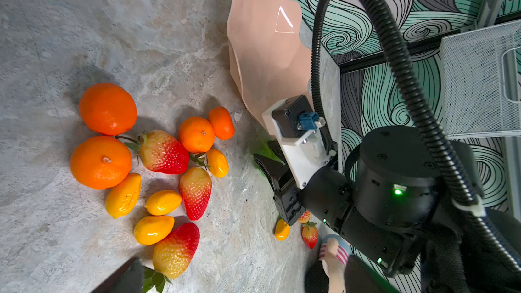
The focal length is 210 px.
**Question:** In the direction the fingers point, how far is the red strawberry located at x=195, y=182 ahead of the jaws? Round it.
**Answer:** 14 centimeters

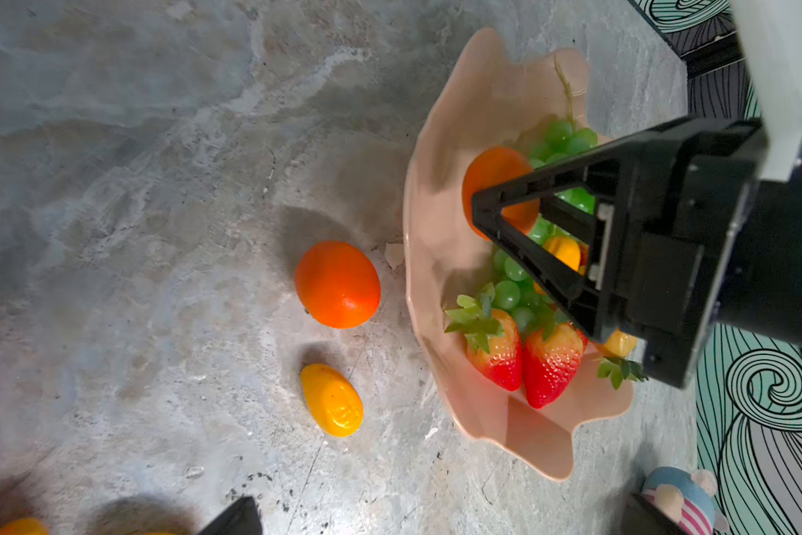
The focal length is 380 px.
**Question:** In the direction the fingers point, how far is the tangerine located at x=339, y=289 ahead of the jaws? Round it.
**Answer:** 10 centimeters

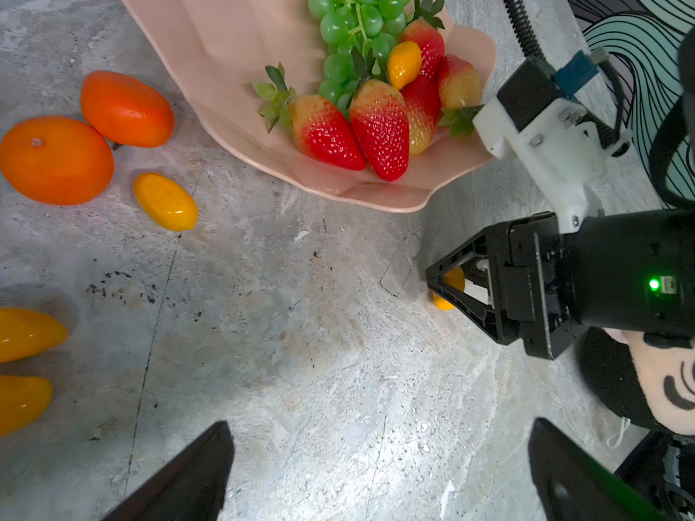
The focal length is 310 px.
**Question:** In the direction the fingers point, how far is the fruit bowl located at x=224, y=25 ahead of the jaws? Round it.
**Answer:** 19 centimeters

